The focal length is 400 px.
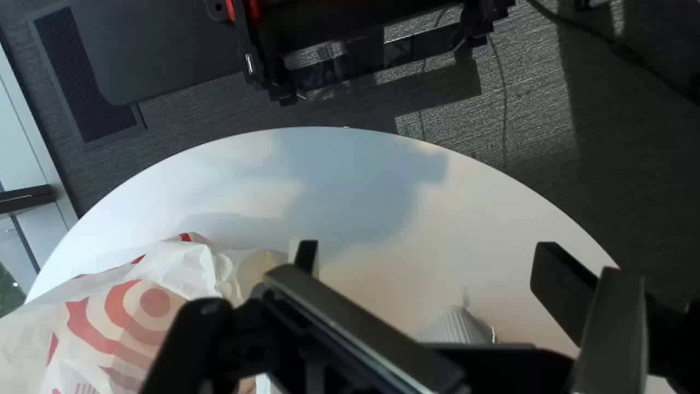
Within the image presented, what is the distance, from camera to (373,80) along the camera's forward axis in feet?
4.043

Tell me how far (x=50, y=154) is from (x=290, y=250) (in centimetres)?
129.2

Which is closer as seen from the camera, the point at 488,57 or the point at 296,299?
the point at 296,299

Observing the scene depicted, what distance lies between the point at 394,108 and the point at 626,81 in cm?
67.1

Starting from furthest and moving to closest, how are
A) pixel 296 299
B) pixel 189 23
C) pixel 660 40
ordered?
pixel 660 40 → pixel 189 23 → pixel 296 299

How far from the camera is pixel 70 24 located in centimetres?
128.9

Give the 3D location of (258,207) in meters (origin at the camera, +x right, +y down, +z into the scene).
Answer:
(-0.123, 0.010, 0.530)

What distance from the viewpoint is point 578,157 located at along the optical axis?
121.7 cm

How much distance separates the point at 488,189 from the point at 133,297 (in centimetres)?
42.6

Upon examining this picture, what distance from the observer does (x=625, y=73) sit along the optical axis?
1.159 meters

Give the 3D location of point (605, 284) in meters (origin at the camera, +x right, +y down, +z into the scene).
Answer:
(0.074, 0.025, 0.118)

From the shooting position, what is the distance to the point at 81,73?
4.323 ft

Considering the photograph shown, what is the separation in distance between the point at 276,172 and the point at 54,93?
126.3cm

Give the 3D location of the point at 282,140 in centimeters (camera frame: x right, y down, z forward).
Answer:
(-8.8, -7.5, 50.8)

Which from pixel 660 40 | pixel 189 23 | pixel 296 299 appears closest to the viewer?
pixel 296 299

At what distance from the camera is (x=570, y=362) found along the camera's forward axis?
0.091 metres

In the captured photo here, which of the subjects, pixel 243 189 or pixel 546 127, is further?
pixel 546 127

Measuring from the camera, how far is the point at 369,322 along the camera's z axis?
9.3 centimetres

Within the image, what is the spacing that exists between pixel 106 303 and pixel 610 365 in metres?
0.483

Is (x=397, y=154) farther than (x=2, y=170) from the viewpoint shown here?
No

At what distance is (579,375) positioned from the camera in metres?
0.077

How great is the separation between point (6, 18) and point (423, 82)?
1.368 m

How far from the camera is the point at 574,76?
1176mm
